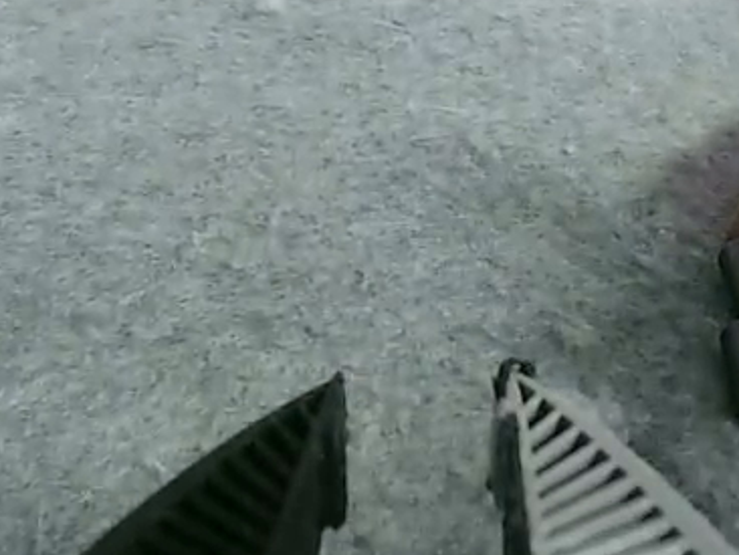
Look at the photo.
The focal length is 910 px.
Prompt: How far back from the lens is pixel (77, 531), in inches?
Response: It's about 8.3 inches away.

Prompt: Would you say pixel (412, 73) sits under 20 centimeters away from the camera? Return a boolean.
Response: False

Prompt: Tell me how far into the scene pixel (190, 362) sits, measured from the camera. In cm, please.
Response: The depth is 25.2 centimeters.

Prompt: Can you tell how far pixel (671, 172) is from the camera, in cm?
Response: Its depth is about 36.9 centimeters.

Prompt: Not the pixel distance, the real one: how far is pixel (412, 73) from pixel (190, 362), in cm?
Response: Looks like 18.8 centimeters.

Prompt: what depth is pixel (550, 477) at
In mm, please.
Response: Maybe 106 millimeters.

